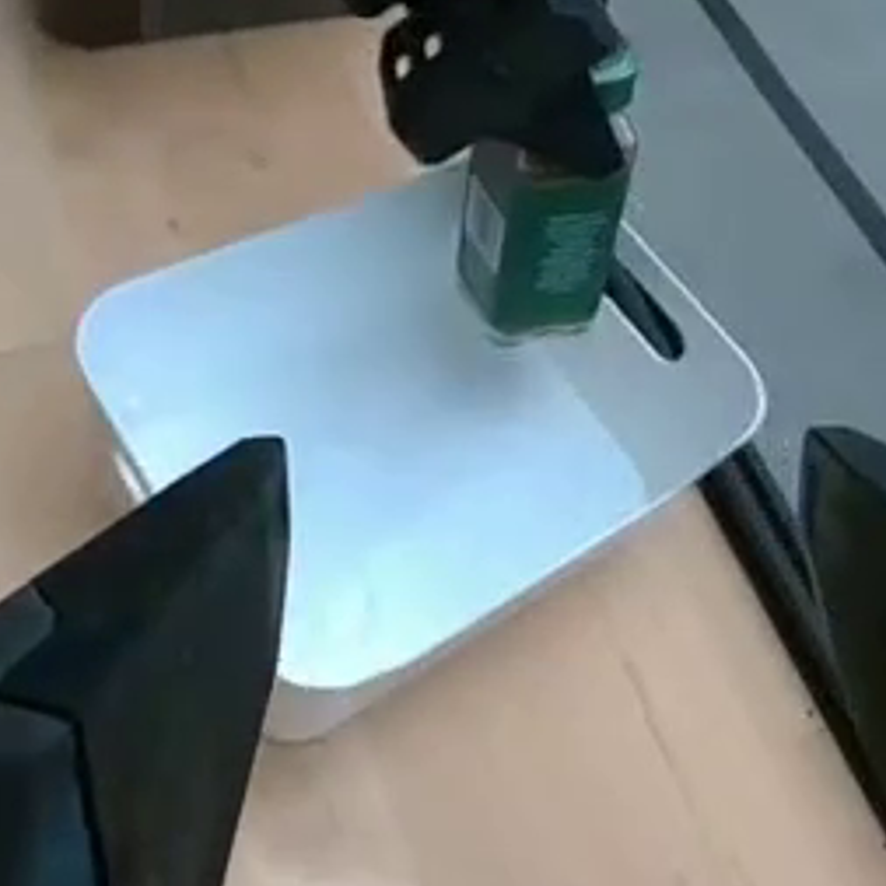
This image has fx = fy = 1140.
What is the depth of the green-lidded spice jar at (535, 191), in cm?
35.4
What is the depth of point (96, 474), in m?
0.391
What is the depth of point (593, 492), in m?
0.416
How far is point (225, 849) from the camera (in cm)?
8.5
